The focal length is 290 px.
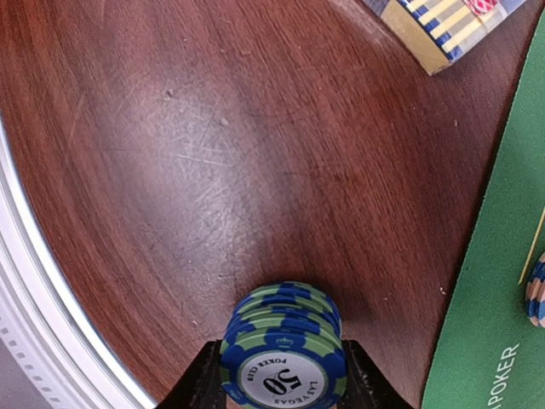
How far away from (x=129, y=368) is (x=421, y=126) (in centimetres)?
17.6

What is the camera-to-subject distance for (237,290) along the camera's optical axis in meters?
0.106

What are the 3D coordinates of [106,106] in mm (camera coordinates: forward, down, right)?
(98, -38, -68)

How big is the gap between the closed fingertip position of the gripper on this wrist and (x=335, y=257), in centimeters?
4.1

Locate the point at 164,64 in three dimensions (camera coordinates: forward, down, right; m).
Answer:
(0.092, -0.051, -0.041)

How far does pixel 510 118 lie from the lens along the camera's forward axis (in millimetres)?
81

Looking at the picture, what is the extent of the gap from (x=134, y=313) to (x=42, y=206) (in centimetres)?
7.1

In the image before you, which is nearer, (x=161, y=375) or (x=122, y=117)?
(x=122, y=117)

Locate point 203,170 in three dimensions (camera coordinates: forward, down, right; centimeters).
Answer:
(9.9, -1.1, -2.5)

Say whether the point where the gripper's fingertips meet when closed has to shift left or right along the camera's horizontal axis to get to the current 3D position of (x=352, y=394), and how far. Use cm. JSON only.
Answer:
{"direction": "right", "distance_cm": 1.8}

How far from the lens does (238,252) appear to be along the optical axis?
0.103m

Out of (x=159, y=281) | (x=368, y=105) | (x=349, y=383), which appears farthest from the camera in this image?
(x=159, y=281)

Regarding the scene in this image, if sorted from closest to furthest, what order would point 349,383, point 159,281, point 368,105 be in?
point 349,383
point 368,105
point 159,281

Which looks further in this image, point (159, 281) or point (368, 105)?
point (159, 281)

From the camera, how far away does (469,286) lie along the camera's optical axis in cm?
9.5

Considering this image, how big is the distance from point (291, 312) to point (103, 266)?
8.8cm

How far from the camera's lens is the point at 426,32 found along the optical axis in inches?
2.59

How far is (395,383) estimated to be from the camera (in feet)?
0.358

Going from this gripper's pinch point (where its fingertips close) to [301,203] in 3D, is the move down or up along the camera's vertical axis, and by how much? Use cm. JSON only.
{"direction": "up", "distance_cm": 5.4}

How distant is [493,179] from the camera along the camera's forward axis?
86mm

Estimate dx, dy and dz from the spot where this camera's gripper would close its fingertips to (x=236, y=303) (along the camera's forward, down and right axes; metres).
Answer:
(0.015, -0.015, -0.017)

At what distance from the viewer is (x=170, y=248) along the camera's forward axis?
10.6 cm

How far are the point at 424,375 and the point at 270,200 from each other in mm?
109

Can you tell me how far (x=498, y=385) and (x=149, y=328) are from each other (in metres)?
0.185

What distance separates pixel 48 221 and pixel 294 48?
135 mm

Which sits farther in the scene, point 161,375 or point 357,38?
point 161,375

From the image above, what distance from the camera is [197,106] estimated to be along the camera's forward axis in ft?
0.310
